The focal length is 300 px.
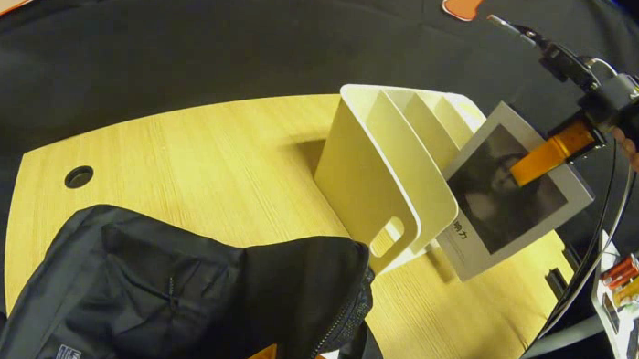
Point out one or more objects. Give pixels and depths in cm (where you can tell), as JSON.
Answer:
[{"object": "book", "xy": [509, 191]}, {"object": "black schoolbag", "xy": [142, 306], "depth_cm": 26.4}, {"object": "white bookshelf", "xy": [386, 174], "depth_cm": 34.9}, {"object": "light wooden bench", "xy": [214, 160], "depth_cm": 50.8}]

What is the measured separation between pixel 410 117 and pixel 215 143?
365 millimetres

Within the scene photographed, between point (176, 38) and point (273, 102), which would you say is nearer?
point (176, 38)

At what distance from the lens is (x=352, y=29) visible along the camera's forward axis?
559 millimetres

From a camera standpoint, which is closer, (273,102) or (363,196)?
(363,196)

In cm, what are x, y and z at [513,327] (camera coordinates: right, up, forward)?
(39.4, -29.2, 40.9)

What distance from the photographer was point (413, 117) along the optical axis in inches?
19.51

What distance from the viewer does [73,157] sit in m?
0.442

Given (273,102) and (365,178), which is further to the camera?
(273,102)

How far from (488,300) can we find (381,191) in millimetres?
337

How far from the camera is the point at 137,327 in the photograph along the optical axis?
0.799 ft

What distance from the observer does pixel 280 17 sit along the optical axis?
47.0 cm

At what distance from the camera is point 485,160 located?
35.6cm

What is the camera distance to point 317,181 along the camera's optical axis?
51.7cm

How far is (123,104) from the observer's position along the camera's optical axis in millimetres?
482

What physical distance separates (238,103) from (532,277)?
2.698 ft

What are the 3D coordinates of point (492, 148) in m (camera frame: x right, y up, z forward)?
(0.231, 0.059, 0.345)

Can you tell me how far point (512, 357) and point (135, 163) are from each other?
820 mm
